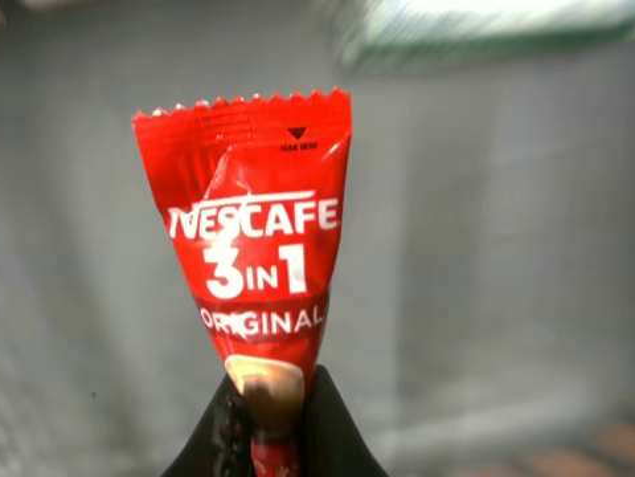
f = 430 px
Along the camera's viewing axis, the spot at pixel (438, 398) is 0.19 m out.
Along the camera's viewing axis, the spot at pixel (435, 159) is 0.16 m out.
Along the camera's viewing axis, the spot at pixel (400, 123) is 0.16 m out.
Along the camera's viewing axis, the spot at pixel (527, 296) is 0.18 m out.
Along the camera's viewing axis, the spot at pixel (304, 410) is 0.07 m out.
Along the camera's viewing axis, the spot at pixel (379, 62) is 0.15 m out.
